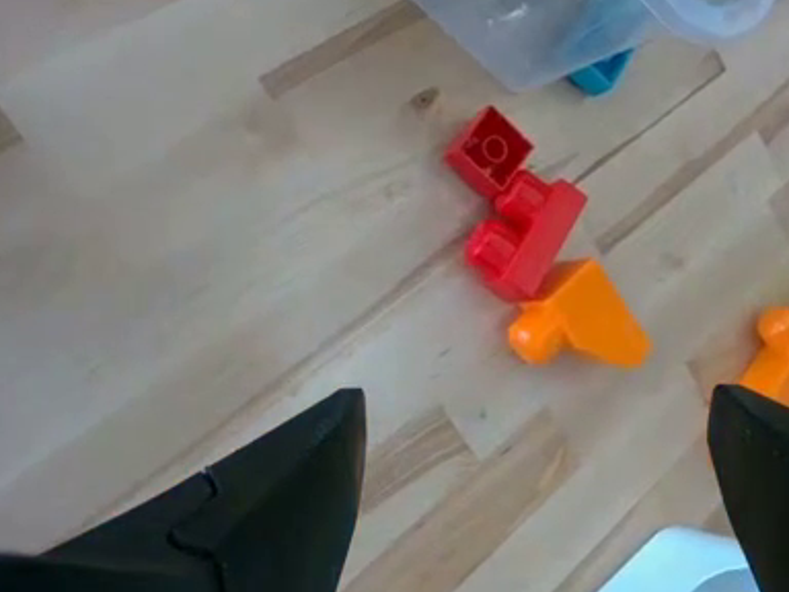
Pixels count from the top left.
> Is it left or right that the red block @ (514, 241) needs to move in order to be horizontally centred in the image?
left
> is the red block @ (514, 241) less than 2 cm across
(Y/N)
N
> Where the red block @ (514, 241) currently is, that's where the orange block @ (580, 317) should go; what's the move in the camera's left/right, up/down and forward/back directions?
left by 3.4 cm, up by 3.8 cm and back by 0.8 cm
